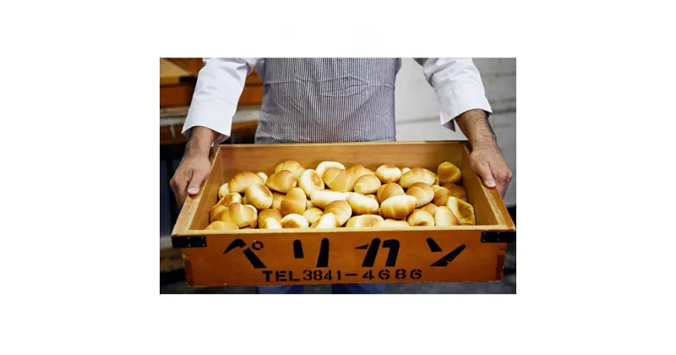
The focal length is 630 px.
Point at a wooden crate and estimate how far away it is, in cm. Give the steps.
Position in the image: (344, 243)
Endpoints: (174, 228), (514, 226)
Span in the image = √((514 − 174)² + (228 − 226)²) = 340 px
True span ≈ 60.7 cm
Distance = focal length × true span ÷ span in the image = 630 × 60.7 ÷ 340 = 112.5 cm
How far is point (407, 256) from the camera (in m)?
1.123
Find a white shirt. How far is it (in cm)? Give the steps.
Position in the image: (236, 71)
Endpoints: (193, 96), (482, 84)
Span in the image = √((482 − 193)² + (96 − 84)²) = 289 px
True span ≈ 64.8 cm
Distance = focal length × true span ÷ span in the image = 630 × 64.8 ÷ 289 = 141.3 cm
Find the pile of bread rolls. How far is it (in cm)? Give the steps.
Position in the image: (340, 199)
Endpoints: (211, 209), (465, 196)
Span in the image = √((465 − 211)² + (209 − 196)²) = 254 px
True span ≈ 52.5 cm
Distance = focal length × true span ÷ span in the image = 630 × 52.5 ÷ 254 = 130.2 cm
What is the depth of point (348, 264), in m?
1.128
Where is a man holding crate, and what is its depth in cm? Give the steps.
Position in the image: (333, 114)
Endpoints: (186, 119), (490, 111)
Span in the image = √((490 − 186)² + (119 − 111)²) = 304 px
True span ≈ 70.5 cm
Distance = focal length × true span ÷ span in the image = 630 × 70.5 ÷ 304 = 146.1 cm
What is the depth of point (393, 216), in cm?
124.7
